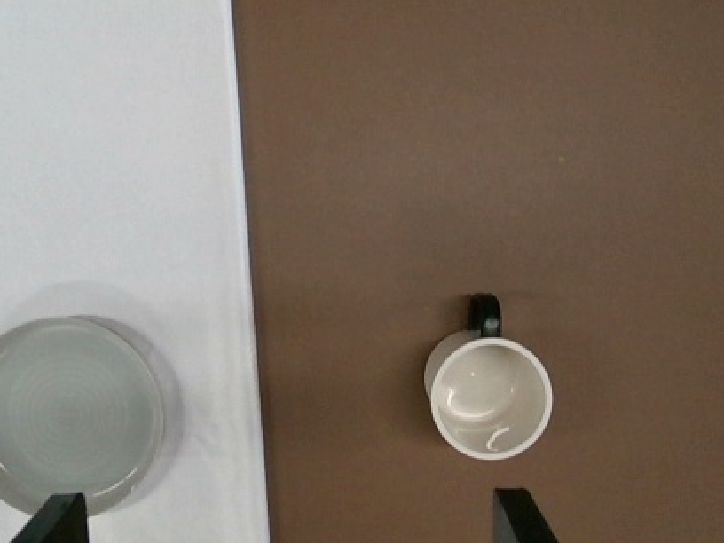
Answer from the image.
Prompt: The dark handle within 30 centimeters of the fingers' ends?
Response: Nope.

